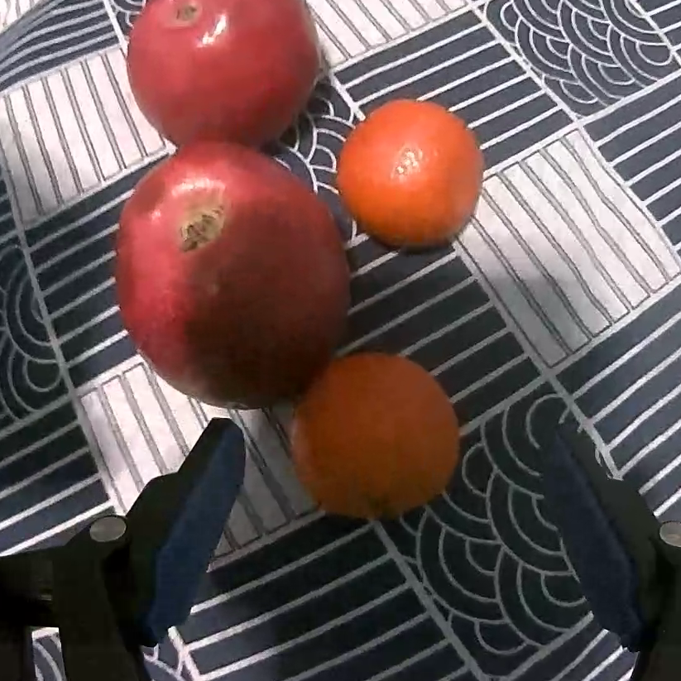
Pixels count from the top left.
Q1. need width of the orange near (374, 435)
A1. approximately 42 millimeters

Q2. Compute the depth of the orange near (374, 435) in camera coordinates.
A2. approximately 119 millimeters

